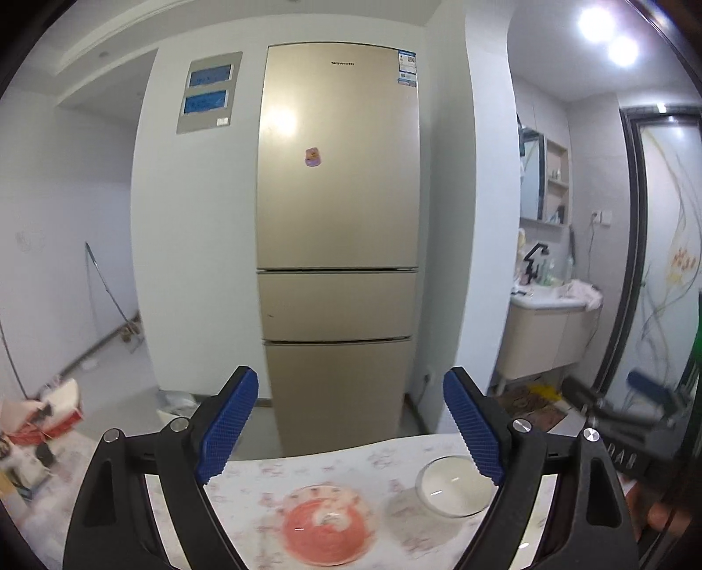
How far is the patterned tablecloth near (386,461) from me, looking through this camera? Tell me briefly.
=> Approximately 40.5 centimetres.
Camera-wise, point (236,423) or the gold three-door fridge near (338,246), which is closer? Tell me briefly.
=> point (236,423)
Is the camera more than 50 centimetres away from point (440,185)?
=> yes
